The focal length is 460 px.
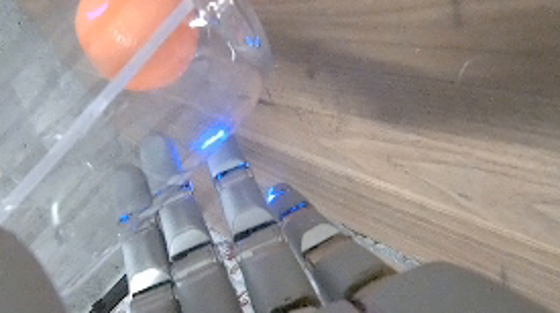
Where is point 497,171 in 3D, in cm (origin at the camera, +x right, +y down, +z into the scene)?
(8.9, 0.8, 20.9)

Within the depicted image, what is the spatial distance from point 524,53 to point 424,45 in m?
0.036

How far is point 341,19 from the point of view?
214 mm

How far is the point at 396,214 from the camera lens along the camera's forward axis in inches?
11.76

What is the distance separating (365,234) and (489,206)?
135 mm

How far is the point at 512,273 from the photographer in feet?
0.825

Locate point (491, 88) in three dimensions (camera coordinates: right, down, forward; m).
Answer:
(0.073, -0.021, 0.183)

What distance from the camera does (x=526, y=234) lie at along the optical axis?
0.733 feet

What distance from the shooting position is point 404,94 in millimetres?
218

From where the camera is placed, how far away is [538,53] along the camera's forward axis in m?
0.162

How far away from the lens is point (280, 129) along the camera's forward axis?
336 mm

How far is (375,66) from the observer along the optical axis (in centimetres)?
21.9

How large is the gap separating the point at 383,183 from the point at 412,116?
0.068 meters

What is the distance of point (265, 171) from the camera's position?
0.422 metres

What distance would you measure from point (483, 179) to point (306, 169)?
150 mm

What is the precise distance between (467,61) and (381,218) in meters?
0.150

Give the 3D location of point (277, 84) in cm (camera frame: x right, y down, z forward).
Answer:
(-0.4, -3.9, 29.2)
